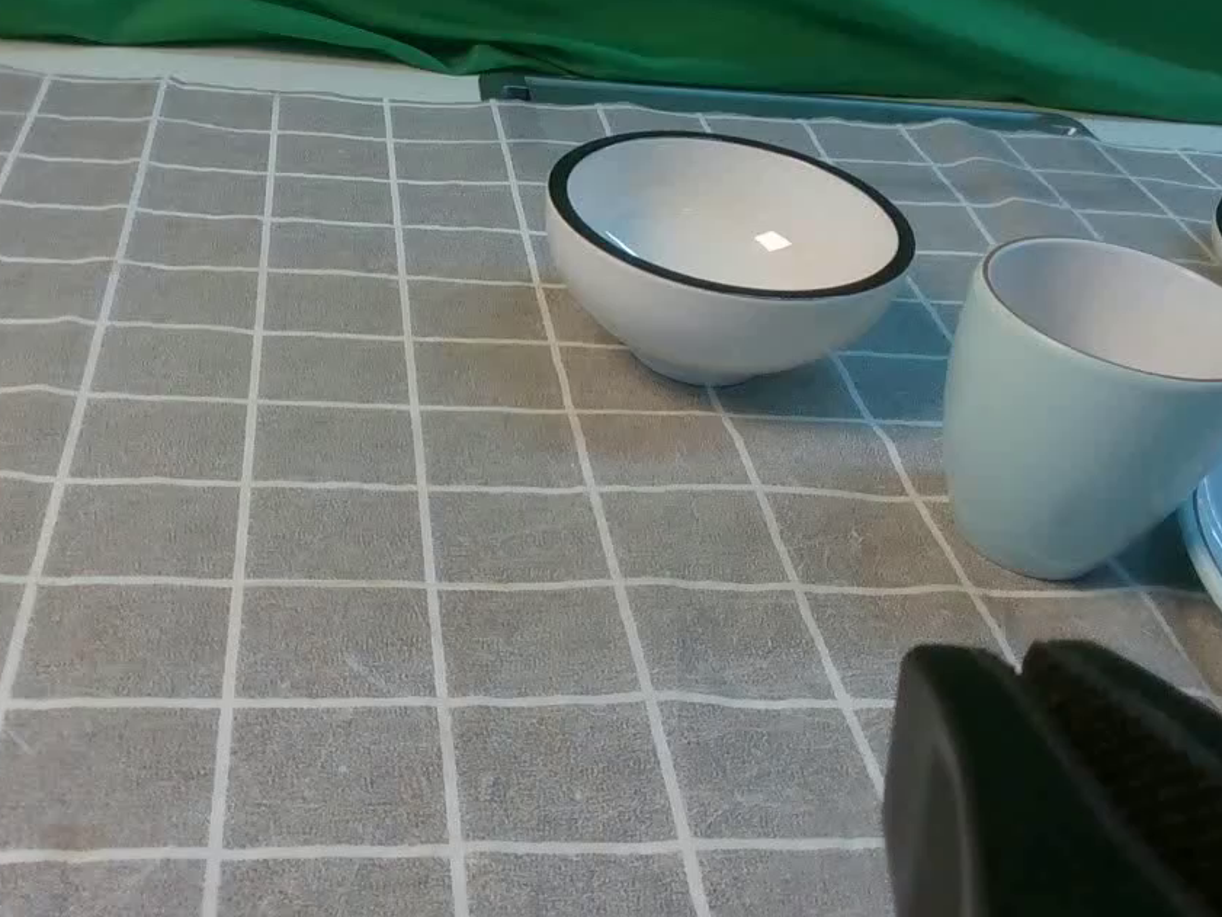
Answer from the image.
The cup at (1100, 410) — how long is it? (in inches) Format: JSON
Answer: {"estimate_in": 3.7}
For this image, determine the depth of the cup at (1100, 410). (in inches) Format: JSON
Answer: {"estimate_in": 12.5}
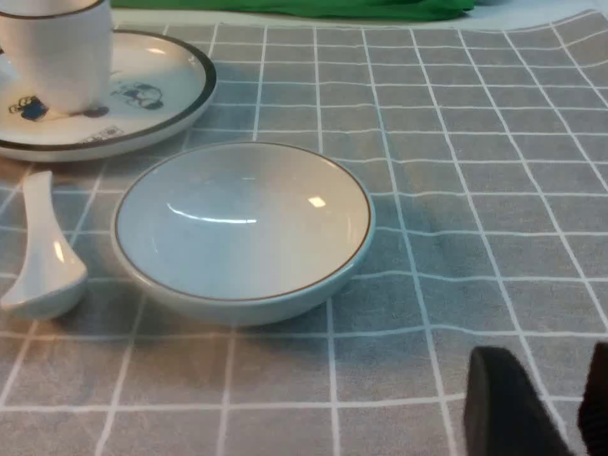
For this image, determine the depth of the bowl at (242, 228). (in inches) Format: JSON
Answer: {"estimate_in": 12.8}
